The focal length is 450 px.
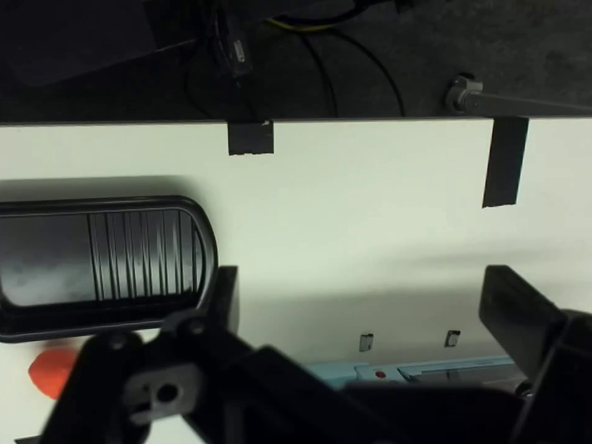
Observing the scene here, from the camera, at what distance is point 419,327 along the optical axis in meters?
0.65

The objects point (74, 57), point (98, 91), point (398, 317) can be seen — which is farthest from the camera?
point (98, 91)

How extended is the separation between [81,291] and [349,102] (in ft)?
3.43

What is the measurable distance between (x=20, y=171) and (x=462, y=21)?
1.31 metres

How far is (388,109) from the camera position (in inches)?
55.23

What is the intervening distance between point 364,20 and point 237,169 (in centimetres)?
96.7

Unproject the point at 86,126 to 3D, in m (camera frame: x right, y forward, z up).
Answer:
(-0.212, 0.448, 0.097)

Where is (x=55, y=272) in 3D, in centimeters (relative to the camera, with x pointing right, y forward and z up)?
(-26.6, 48.8, -5.6)

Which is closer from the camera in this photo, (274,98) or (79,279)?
(79,279)

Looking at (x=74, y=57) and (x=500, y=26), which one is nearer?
(x=74, y=57)

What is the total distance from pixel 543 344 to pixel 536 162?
541 mm

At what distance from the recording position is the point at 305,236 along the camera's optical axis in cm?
55.2

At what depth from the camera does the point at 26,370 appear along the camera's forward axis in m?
0.52

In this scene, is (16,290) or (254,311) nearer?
(16,290)

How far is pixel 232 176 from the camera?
50.6 centimetres

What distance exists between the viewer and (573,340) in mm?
112

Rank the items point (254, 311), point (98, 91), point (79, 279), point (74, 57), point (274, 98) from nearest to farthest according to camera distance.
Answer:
point (74, 57) < point (79, 279) < point (254, 311) < point (98, 91) < point (274, 98)

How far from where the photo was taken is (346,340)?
621mm

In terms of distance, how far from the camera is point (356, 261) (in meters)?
0.58

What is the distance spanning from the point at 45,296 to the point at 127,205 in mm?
153

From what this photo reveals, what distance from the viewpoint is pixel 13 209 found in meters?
0.43

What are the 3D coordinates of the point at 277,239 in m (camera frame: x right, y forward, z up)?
(-0.023, 0.545, -0.021)
